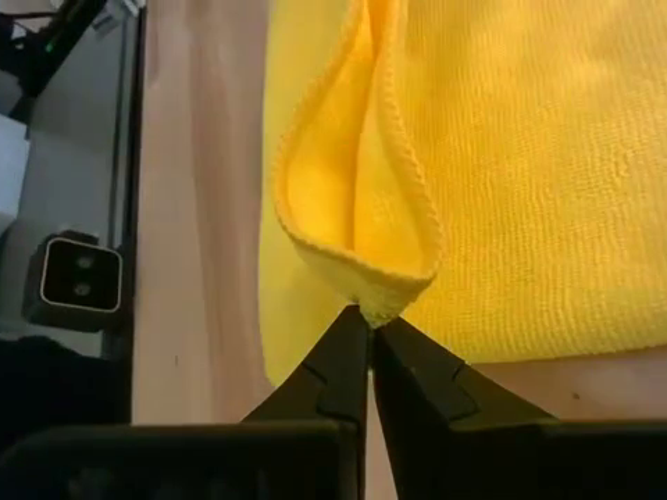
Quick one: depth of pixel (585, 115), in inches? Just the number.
5.5
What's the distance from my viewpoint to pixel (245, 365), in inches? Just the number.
8.0
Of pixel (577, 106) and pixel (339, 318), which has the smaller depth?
pixel (339, 318)
